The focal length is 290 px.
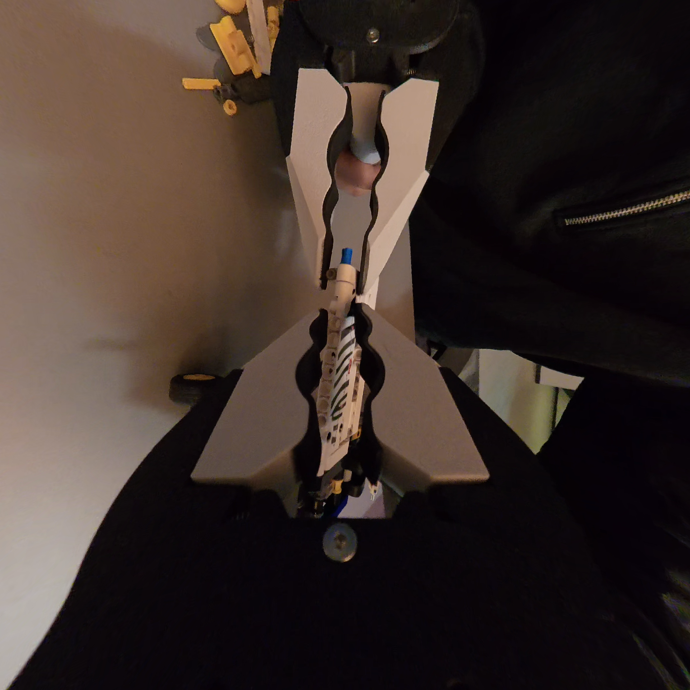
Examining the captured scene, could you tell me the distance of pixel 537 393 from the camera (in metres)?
4.191

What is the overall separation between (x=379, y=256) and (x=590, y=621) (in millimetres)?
131

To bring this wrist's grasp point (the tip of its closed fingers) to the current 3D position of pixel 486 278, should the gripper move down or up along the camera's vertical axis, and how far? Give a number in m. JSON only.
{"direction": "up", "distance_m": 0.061}

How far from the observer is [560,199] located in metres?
0.258

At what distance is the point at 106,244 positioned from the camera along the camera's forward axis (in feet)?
0.500

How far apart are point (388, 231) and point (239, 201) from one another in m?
0.122

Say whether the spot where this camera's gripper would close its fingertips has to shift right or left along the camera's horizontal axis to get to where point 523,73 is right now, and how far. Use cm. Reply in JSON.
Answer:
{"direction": "right", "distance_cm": 14.7}

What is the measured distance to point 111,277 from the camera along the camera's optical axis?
0.155m

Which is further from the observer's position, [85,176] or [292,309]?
[292,309]

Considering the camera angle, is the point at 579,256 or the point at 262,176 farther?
the point at 579,256

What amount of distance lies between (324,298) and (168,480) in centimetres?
22.0

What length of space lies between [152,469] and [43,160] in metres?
0.162

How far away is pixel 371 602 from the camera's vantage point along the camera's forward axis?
43 millimetres

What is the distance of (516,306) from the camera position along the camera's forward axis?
1.039ft

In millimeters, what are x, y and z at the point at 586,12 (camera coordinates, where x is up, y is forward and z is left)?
(235, 205, -171)

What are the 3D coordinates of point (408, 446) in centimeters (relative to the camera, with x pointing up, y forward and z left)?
(-2.5, 7.1, -1.5)

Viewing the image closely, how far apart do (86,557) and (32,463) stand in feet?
0.460

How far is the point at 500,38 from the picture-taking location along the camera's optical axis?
0.815 ft

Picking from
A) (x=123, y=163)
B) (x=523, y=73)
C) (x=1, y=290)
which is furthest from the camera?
(x=523, y=73)

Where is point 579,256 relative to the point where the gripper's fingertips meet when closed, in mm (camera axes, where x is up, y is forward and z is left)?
(67, 112, -215)

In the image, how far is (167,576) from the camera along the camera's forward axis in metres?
0.046

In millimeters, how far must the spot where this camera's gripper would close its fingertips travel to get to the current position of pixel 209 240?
110

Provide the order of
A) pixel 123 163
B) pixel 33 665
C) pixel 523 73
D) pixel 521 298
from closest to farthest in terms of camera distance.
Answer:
pixel 33 665
pixel 123 163
pixel 523 73
pixel 521 298

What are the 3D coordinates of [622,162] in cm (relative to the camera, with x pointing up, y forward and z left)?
(14.1, 22.4, -21.5)

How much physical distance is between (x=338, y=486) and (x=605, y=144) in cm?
32.5

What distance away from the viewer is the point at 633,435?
0.260m

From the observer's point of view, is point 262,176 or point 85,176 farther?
point 262,176
